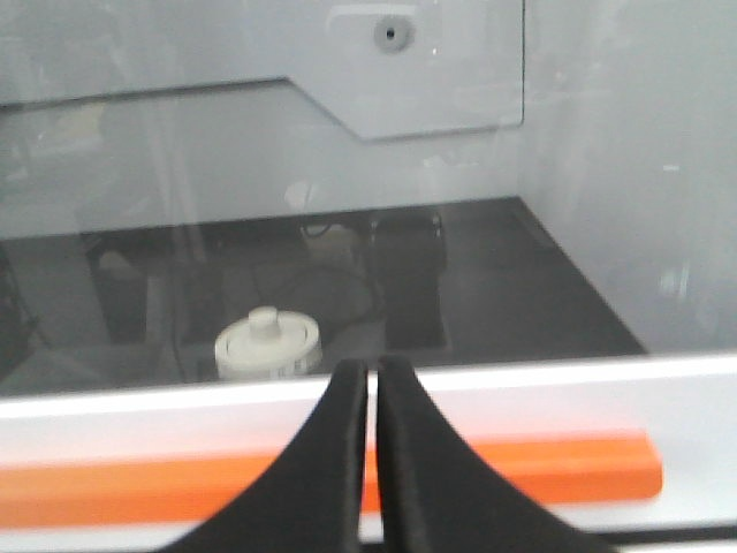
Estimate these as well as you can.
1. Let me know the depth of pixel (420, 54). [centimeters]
88.5
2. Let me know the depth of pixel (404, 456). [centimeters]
8.1
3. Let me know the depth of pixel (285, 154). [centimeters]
97.4
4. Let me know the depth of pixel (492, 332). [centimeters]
56.9
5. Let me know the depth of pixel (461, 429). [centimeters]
30.0
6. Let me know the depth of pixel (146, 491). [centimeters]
28.8
